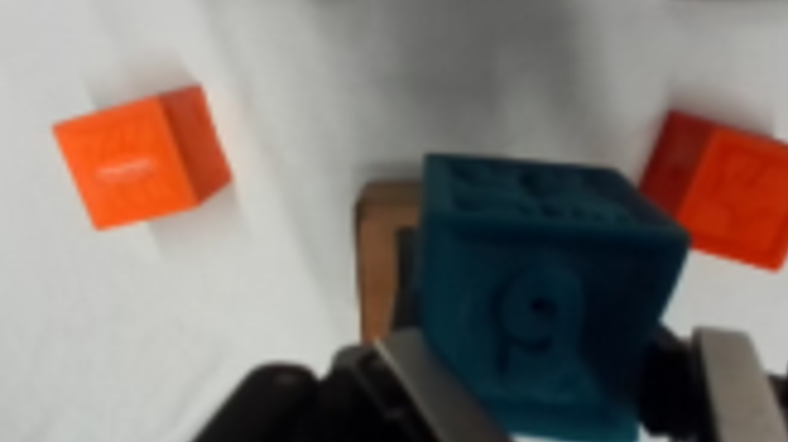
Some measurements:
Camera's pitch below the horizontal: 73°
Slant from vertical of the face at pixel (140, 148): 87°
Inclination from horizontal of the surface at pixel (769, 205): 1°
